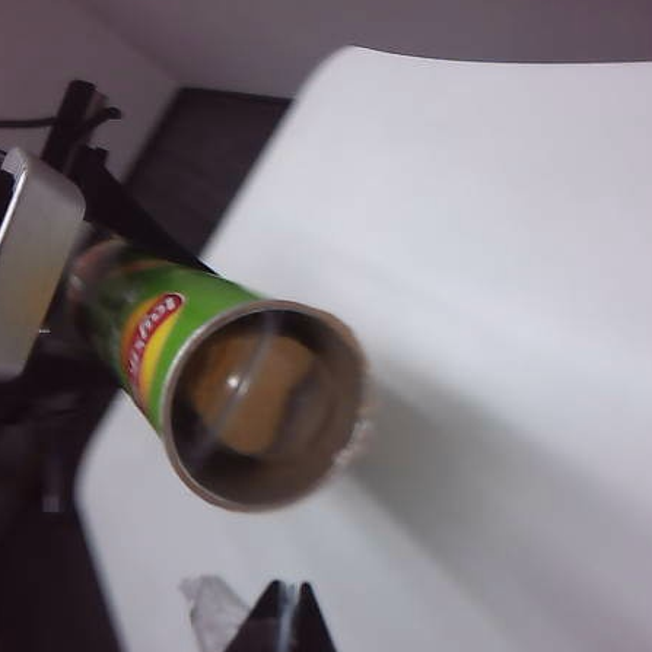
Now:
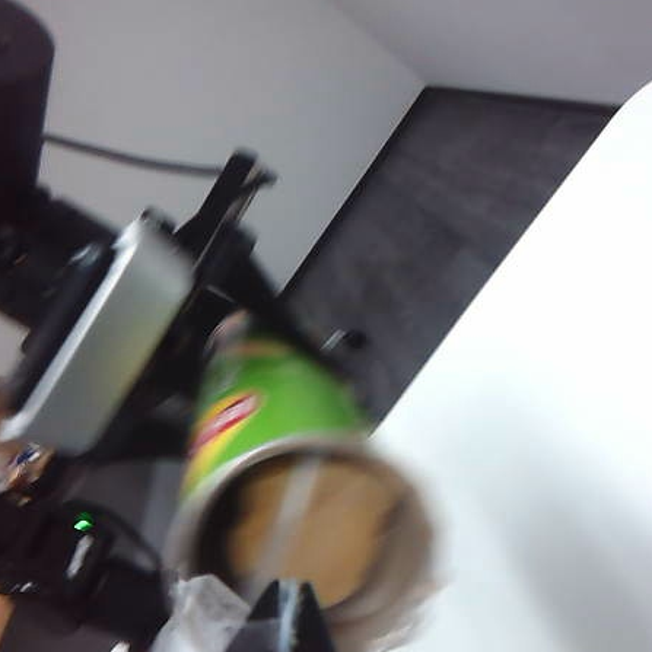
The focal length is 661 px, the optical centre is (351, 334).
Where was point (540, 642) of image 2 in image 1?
[253, 539]
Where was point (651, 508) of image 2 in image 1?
hidden
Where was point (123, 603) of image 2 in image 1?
out of view
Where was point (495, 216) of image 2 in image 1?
hidden
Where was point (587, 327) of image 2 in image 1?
[294, 266]
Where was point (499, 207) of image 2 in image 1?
hidden
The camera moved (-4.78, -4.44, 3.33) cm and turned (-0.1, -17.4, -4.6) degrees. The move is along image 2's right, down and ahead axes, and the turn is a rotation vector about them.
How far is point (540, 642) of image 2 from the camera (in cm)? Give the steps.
Match in image 1: (253, 539)
Lens distortion: small
With the camera's turn undone = (253, 539) rotated by (0.1, 17.4, 4.6) degrees = (439, 537)
Disparity in y = 537 - 642 = -105 px
Pixels from centre = 537 - 334 = 203 px
Depth = (focal length × move down - pixels from centre × move ahead) / disparity = (661 × (-4.44) - 203 × 3.33) / (-105) = (-2934.84 - 675.99) / (-105) = -3610.83 / (-105) = 34.4 cm
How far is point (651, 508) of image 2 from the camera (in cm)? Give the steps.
Match in image 1: hidden, so can't triangulate
Depth ≈ 33.6 cm
